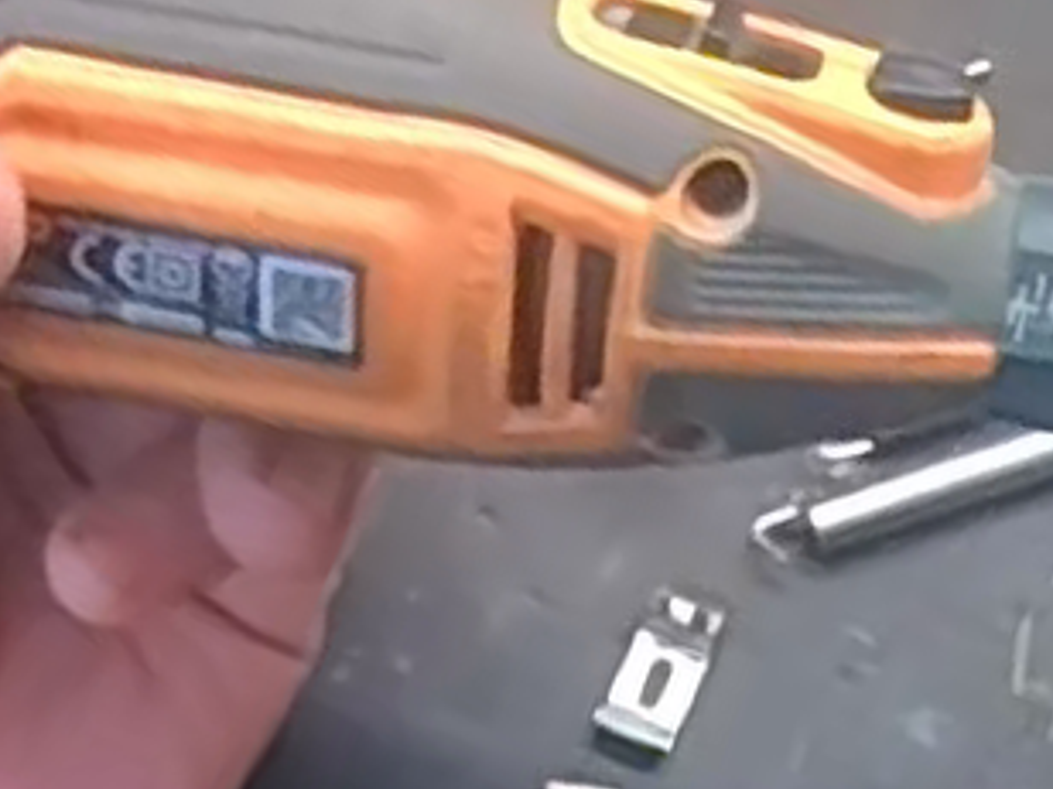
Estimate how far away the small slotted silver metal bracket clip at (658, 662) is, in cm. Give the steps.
Opposite edges: (694, 597), (625, 746)
Real size ≈ 2.3 cm
Size in the image = √((694 − 625)² + (746 − 597)²) = 164 px
Focal length ≈ 2190 px
Depth = focal length × real size ÷ size in the image = 2190 × 2.3 ÷ 164 = 30.7 cm
